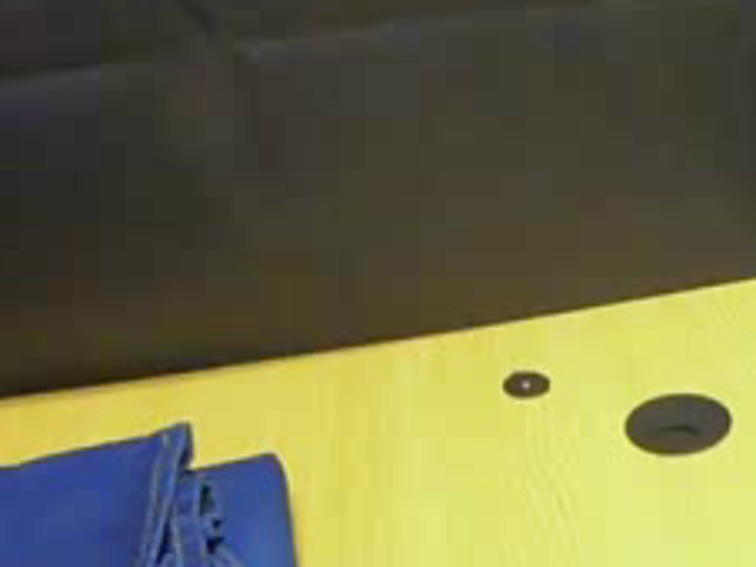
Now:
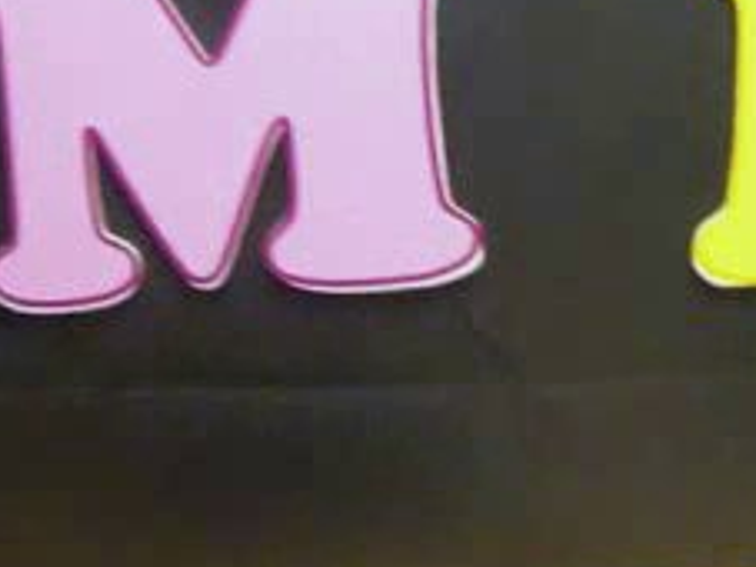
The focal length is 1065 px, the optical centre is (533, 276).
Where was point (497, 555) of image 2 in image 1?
[257, 297]
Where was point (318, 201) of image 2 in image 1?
out of view
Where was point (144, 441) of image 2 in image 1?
out of view
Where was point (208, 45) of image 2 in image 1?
out of view
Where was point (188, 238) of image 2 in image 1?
out of view
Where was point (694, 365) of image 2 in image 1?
out of view
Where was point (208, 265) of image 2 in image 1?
out of view
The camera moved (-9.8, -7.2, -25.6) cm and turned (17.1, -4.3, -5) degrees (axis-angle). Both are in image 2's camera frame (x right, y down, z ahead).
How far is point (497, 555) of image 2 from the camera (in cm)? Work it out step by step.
Match in image 1: (257, 297)
Lens distortion: too large to triangulate
Depth by eye ≈ 84.1 cm
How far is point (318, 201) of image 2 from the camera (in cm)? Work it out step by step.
Match in image 1: out of view, so can't triangulate
Depth by eye ≈ 74.1 cm
